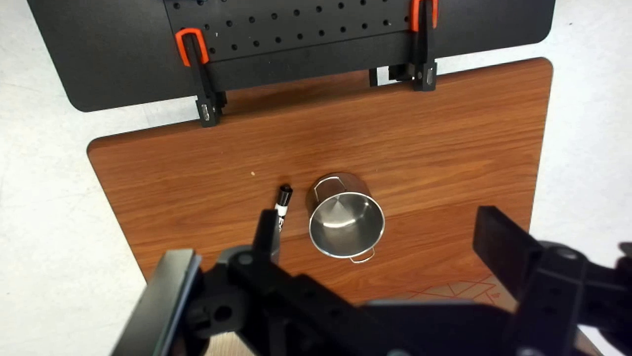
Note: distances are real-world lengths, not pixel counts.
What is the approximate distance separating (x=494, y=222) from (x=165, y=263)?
0.409ft

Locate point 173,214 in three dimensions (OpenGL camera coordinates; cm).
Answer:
(-19.2, -4.7, -48.5)

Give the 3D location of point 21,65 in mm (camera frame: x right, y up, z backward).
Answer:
(-827, 319, -1017)

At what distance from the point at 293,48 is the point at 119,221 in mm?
318

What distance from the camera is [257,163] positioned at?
18.40 inches

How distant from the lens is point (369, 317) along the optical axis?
0.083m

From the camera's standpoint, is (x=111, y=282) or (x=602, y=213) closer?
(x=111, y=282)

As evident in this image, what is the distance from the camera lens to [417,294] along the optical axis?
1.950 feet

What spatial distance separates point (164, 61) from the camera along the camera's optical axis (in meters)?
0.418

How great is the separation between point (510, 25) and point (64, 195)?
1.338m

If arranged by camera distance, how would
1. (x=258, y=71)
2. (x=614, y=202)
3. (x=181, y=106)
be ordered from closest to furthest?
1. (x=258, y=71)
2. (x=181, y=106)
3. (x=614, y=202)

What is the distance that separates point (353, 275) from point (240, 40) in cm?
37.3

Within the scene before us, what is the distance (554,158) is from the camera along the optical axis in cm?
142.4

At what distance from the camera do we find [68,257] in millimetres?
1309

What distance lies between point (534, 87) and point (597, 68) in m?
1.103

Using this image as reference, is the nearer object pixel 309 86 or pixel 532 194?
pixel 309 86

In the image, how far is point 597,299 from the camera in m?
0.114

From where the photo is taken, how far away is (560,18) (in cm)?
118.6

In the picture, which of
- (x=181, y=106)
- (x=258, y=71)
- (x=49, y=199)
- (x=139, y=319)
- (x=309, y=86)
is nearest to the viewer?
(x=139, y=319)

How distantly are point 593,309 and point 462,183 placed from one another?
422mm

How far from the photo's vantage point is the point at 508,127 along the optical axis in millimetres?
493

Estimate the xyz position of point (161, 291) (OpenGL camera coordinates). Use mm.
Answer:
(-42, -30, -98)

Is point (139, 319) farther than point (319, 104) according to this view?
No
